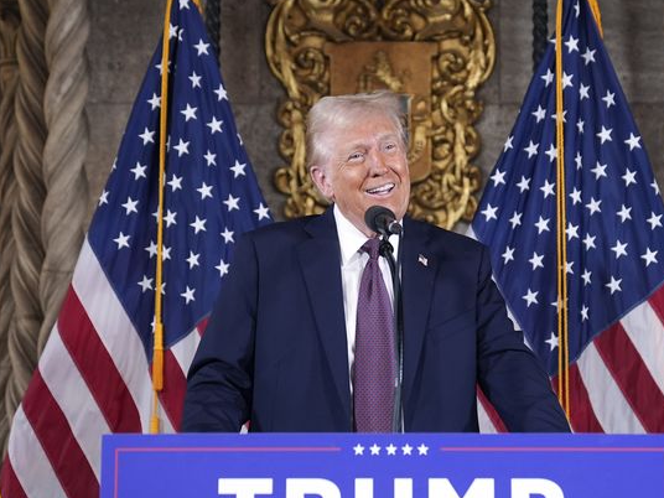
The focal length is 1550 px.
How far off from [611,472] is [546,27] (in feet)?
11.3

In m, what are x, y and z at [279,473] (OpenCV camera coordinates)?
(-0.09, 0.40, 2.78)

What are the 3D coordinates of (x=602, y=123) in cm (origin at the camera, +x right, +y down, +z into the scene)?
(94, -44, 535)

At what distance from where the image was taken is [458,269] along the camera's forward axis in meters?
3.86

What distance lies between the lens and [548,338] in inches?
208

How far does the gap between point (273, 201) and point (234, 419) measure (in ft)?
9.82

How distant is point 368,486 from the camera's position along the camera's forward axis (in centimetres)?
279

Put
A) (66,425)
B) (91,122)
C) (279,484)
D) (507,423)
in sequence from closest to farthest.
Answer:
(279,484)
(507,423)
(66,425)
(91,122)

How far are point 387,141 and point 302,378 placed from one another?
0.61 metres

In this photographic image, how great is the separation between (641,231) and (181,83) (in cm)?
169

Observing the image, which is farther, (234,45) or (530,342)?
(234,45)

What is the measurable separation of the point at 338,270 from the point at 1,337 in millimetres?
3050

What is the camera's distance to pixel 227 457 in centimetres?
280

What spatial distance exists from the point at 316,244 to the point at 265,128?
2.72 m

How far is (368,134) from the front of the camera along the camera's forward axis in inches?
149

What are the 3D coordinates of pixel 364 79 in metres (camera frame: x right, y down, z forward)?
(0.14, -0.71, 6.48)

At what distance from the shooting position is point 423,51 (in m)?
6.51

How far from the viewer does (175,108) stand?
5.47m

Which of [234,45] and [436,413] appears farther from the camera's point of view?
[234,45]

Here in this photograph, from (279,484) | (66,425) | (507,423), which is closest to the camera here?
(279,484)

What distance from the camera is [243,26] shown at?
21.4ft

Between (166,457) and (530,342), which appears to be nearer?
(166,457)

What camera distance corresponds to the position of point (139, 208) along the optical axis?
17.6ft
